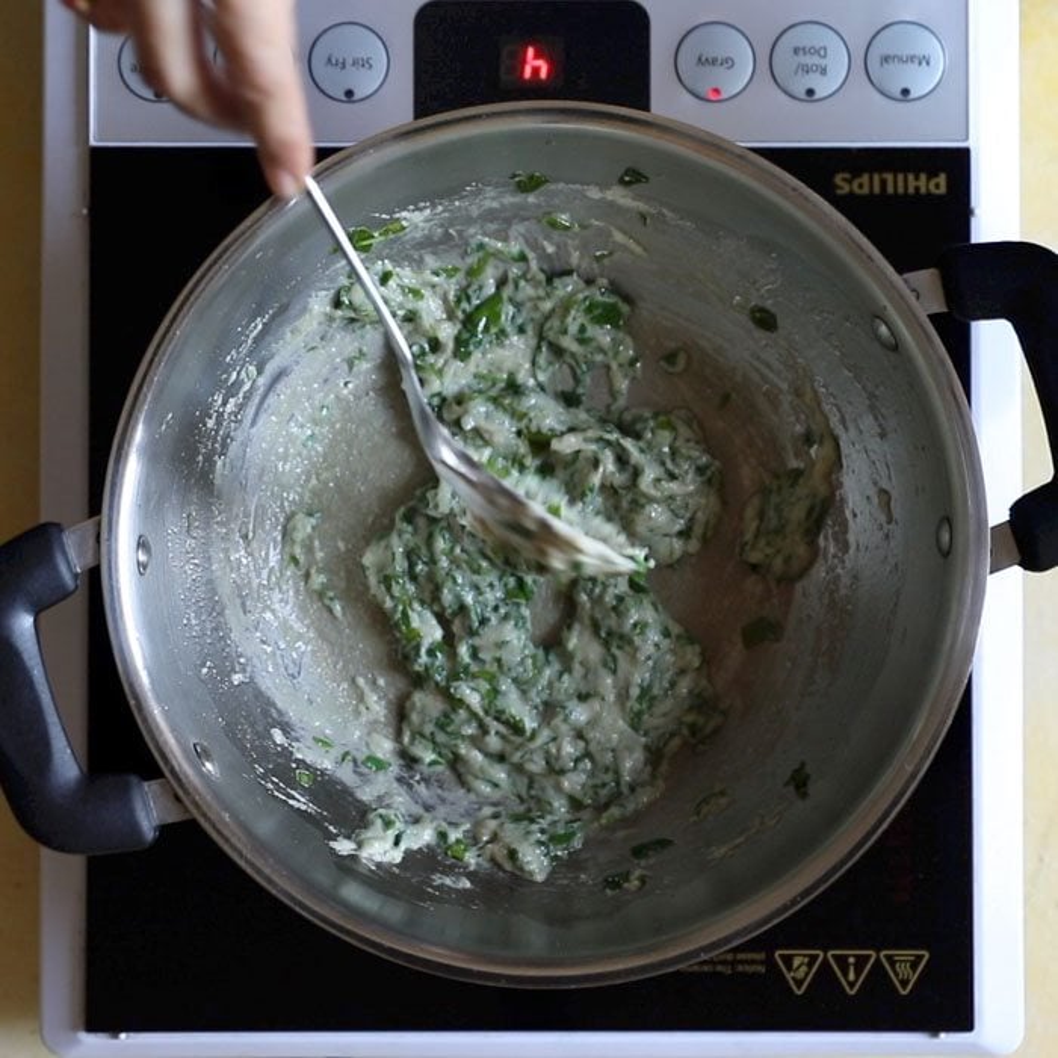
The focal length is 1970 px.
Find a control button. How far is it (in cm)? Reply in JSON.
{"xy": [906, 61], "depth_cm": 59.8}
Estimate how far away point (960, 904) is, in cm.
60.3
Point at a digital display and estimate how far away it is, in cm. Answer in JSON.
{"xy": [532, 62], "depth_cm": 60.3}
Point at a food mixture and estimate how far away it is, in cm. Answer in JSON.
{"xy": [514, 621], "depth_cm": 63.9}
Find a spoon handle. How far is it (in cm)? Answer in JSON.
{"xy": [366, 284], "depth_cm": 56.1}
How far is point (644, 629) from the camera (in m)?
0.63
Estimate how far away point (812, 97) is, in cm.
59.7
